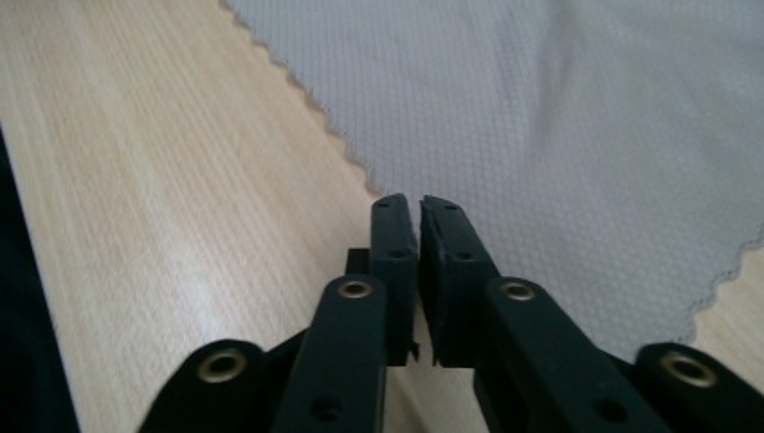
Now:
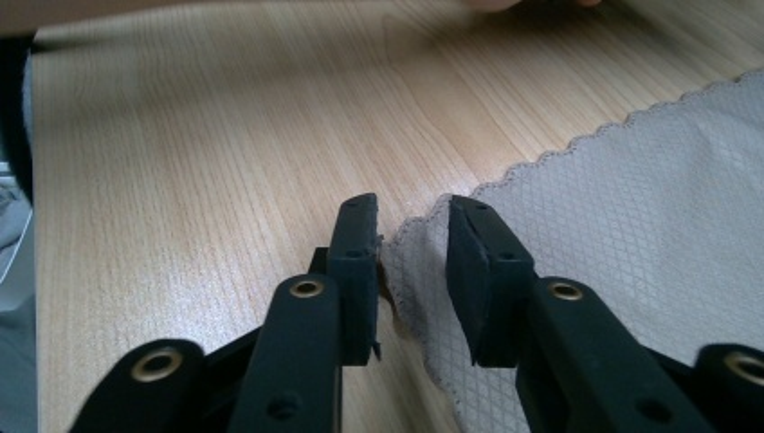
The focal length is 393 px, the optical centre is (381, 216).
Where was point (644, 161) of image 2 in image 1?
out of view
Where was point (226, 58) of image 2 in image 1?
out of view
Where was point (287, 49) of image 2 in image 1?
out of view
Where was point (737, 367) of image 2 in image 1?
on the gripper
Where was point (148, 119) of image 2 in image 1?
out of view
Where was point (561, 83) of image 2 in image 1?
out of view
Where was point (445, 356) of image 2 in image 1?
out of view
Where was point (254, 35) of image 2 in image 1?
out of view
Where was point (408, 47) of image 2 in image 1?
out of view
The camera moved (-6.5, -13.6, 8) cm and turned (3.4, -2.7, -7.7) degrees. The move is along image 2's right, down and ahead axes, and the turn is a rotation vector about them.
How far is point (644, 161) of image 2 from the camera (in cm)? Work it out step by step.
Same point in image 1: out of view, so can't triangulate
Depth by eye ≈ 13.5 cm
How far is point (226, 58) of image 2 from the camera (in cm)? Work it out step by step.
Same point in image 1: out of view, so can't triangulate
Depth by eye ≈ 15.3 cm
